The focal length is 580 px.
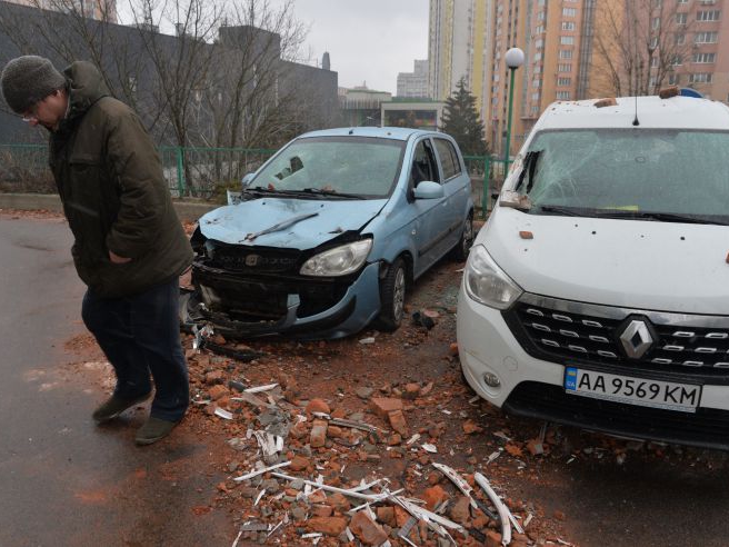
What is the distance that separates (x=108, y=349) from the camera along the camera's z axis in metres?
3.22

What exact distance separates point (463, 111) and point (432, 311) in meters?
53.5

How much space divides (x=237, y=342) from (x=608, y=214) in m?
2.75

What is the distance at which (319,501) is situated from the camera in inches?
102

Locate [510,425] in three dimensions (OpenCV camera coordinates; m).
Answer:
(0.86, 0.89, 3.39)

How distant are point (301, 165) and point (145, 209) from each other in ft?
9.51

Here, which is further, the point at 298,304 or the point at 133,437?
the point at 298,304

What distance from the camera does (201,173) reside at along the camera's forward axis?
11.3 meters

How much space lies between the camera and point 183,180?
442 inches

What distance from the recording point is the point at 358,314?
4.24 m

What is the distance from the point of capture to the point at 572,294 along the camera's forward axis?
271 cm

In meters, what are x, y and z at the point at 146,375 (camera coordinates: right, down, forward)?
(-1.27, 0.59, 3.37)

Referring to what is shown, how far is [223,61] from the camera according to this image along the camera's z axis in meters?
13.7

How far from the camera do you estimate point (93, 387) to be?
3.79 metres

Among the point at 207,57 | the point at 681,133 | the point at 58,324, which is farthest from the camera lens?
the point at 207,57

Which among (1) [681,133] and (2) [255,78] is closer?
(1) [681,133]

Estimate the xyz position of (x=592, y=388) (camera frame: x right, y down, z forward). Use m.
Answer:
(1.07, 0.54, 2.69)

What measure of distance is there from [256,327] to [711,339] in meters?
2.82

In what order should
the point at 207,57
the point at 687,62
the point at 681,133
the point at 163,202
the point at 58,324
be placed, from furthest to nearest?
the point at 687,62 → the point at 207,57 → the point at 58,324 → the point at 681,133 → the point at 163,202

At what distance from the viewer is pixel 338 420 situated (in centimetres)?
330

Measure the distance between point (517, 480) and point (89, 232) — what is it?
8.04ft

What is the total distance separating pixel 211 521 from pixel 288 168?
3.57 meters
